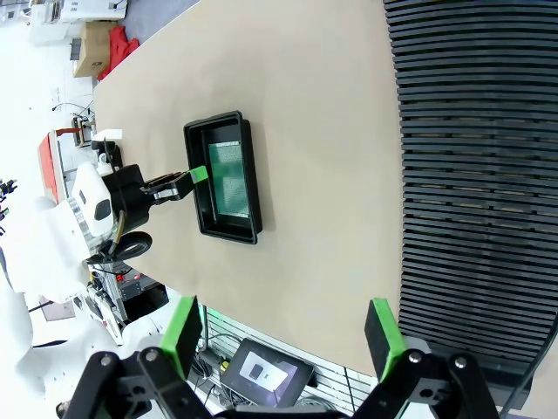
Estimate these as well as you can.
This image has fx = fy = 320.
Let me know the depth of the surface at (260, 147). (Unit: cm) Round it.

43

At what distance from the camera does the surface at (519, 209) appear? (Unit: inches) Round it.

9

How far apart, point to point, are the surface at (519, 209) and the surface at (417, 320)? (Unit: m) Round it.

0.17

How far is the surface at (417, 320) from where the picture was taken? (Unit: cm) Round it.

31

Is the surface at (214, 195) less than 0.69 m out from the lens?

Yes.

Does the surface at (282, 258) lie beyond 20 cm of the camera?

Yes.

